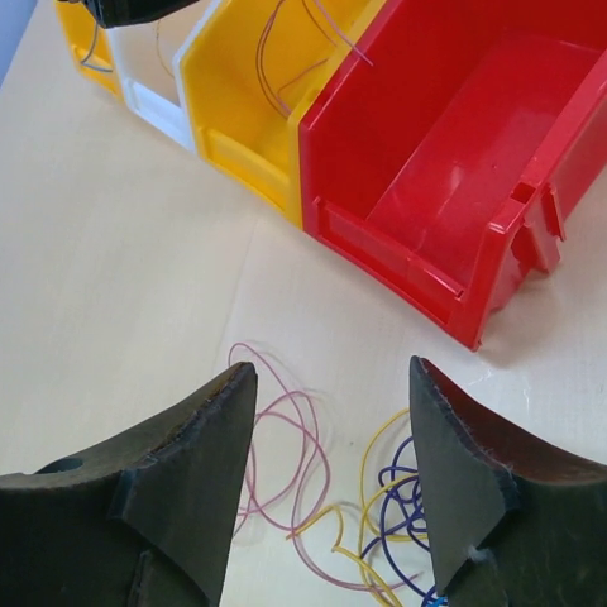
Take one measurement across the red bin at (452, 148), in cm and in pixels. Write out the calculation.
Physical size ~ 12.9 cm
Edge pixels: (373, 22), (592, 181)
Size in the image = sqrt((592 - 373)**2 + (181 - 22)**2) = 271 px
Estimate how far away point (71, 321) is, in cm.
41.9
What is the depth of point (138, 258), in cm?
40.1
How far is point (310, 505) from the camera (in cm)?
26.9
